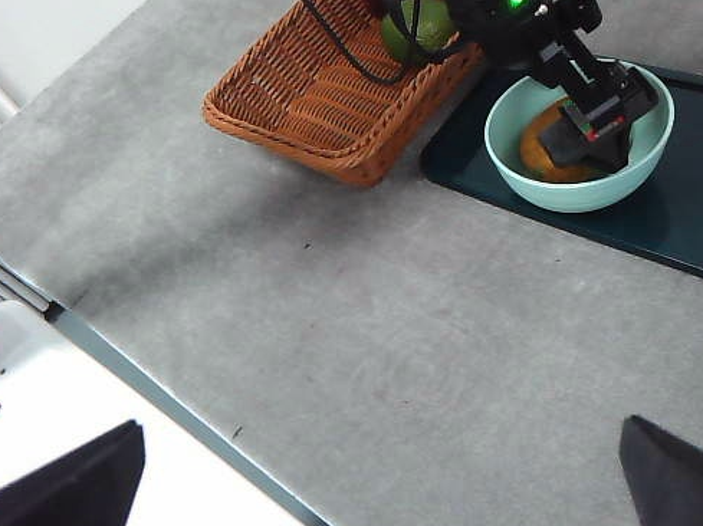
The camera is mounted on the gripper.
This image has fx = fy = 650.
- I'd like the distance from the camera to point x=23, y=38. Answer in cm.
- 140.6 cm
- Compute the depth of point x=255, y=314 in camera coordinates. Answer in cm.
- 50.4 cm
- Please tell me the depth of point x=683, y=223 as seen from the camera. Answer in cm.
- 42.0 cm
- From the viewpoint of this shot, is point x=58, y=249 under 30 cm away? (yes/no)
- no
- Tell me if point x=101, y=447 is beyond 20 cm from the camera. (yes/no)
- no
